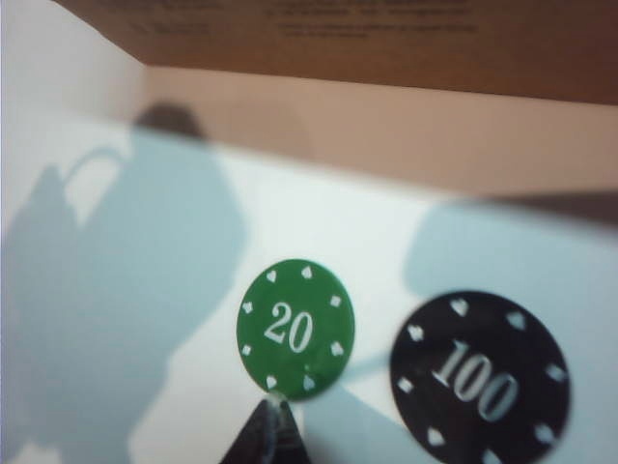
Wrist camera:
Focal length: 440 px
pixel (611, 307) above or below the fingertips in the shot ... above
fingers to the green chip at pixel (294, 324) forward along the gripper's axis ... 30mm
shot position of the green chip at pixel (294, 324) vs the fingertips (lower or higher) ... higher
